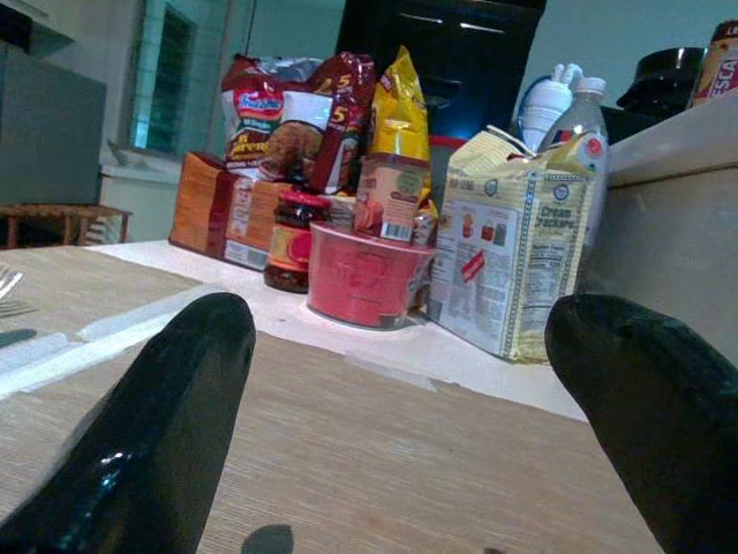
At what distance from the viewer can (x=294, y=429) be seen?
22.5 centimetres

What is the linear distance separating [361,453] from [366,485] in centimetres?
2.4

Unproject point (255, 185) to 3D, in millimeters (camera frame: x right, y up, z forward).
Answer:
(-135, 102, 559)

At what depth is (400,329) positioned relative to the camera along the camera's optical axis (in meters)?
0.46

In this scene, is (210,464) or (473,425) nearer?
(210,464)

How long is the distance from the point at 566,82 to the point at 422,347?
0.49 metres

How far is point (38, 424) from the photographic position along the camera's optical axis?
186 millimetres

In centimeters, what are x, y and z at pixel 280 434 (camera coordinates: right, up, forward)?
(-4.1, -7.8, 21.7)

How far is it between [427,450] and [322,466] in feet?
0.20

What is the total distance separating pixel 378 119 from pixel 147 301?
1.060ft

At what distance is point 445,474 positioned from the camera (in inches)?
8.39

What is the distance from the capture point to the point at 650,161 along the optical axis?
401 millimetres

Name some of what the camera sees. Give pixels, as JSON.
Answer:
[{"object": "water bottle", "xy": [577, 115]}]

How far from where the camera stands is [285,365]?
301 millimetres

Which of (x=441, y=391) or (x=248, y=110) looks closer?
(x=441, y=391)

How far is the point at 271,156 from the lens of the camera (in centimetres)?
55.8

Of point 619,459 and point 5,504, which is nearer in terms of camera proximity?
point 619,459

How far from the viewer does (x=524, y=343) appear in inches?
16.71
